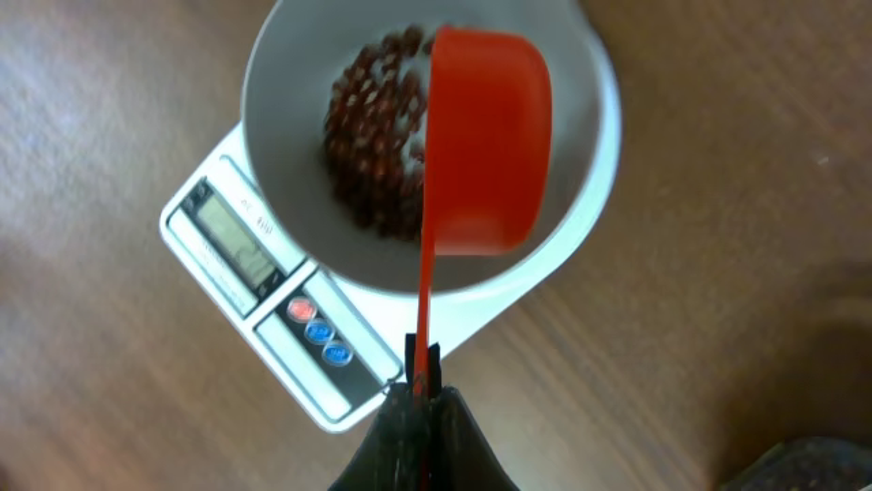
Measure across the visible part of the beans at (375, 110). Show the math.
Physical size ≈ 7.7 cm
Edges: (369, 229), (379, 41)
Size in pixels = sqrt((379 - 369)^2 + (229 - 41)^2) = 188 px
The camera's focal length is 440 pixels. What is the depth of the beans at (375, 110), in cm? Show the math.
Depth = focal length * physical size / size in pixels = 440 * 7.7 / 188 = 18.0 cm
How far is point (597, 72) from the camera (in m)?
0.136
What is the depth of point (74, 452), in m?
0.276
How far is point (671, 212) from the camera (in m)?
0.219
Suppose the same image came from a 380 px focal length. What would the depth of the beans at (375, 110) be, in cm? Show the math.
Depth = focal length * physical size / size in pixels = 380 * 7.7 / 188 = 15.6 cm
